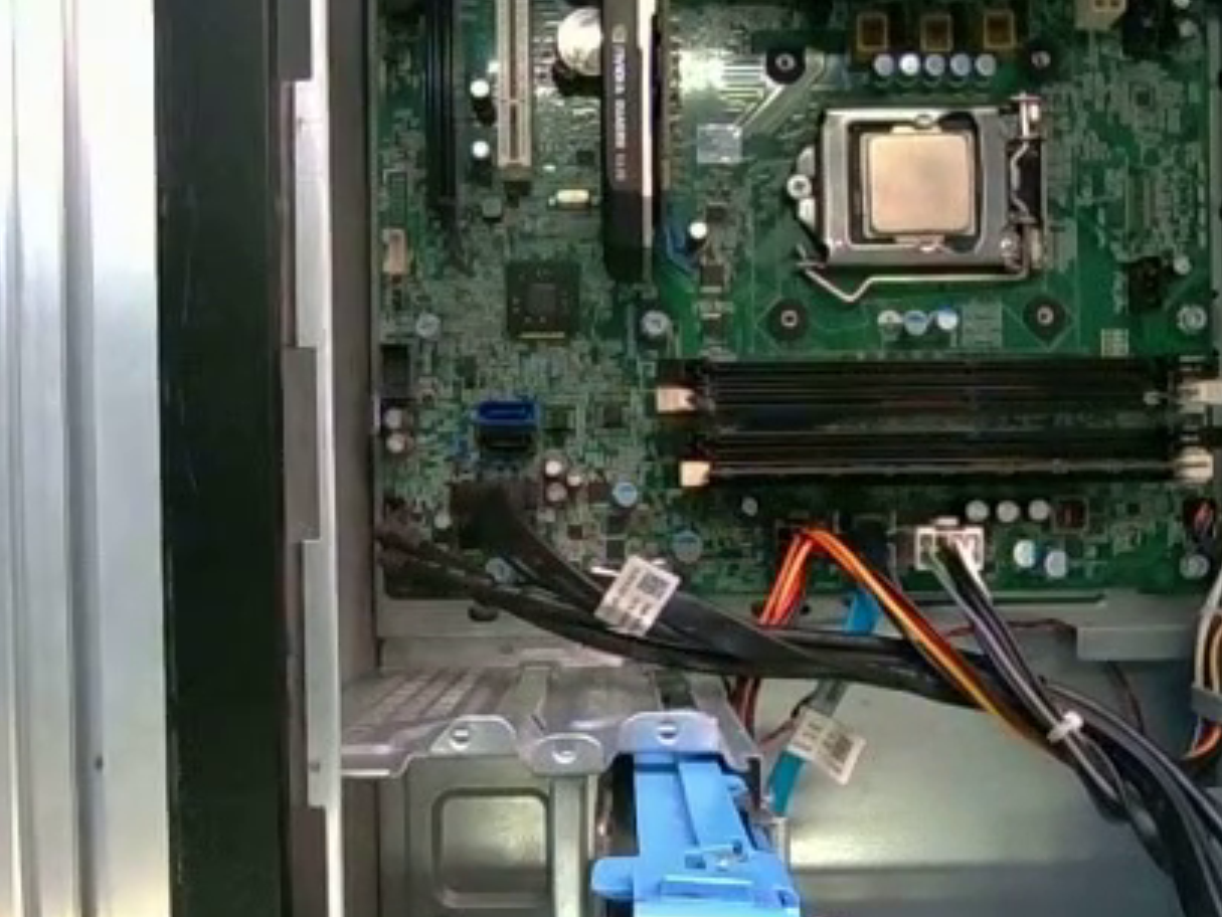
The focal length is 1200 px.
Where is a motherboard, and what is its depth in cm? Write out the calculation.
Position in the image: (789, 128)
Edges: (378, 197), (1211, 197)
Apparent size = 1211 - 378 = 833 px
True size ≈ 24.3 cm
Distance = focal length · true size / apparent size = 1200 · 24.3 / 833 = 35.0 cm
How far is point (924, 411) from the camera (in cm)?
34.1
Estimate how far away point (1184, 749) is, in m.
0.356
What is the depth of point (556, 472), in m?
0.336
